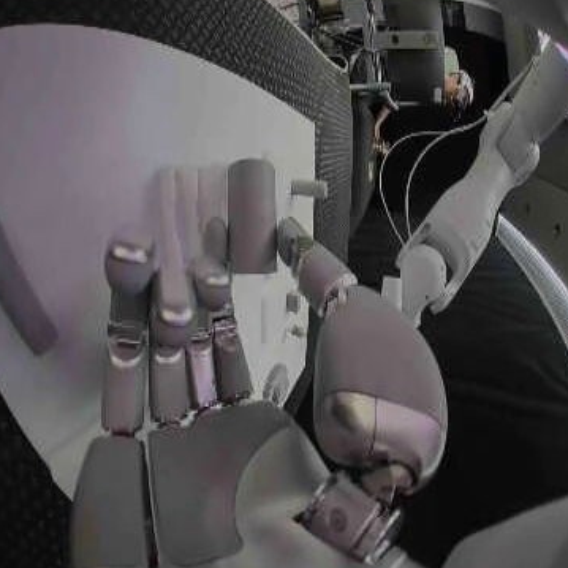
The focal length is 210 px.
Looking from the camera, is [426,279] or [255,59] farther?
[426,279]

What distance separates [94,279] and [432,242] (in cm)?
46.8

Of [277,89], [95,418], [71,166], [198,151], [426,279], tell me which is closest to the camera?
[71,166]

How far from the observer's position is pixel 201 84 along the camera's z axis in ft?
0.377

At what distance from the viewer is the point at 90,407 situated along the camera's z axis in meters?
0.081

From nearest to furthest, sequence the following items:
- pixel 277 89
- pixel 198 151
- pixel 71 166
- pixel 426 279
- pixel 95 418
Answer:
pixel 71 166
pixel 95 418
pixel 198 151
pixel 277 89
pixel 426 279

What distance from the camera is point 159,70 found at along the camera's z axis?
0.086 meters

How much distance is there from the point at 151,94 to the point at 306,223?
0.248 metres

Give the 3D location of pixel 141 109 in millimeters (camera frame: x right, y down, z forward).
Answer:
(-76, -77, 84)

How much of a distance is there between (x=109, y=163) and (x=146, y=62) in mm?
54

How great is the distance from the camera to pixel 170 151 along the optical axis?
0.107m

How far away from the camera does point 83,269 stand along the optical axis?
7.3 centimetres

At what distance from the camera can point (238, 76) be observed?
144mm

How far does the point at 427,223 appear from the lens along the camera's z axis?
351mm

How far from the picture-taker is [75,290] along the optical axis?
0.070m

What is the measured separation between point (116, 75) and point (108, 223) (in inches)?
2.56

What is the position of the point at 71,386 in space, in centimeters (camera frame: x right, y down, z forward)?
(-11.0, 4.5, 7.1)

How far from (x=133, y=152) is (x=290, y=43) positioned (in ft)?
0.826

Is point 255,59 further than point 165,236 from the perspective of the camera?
Yes

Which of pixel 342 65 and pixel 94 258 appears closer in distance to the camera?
pixel 94 258

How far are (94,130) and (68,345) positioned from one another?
0.287ft

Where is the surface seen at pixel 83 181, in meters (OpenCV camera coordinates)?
(-0.092, -0.039, 0.066)

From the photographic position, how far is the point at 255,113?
0.171 m
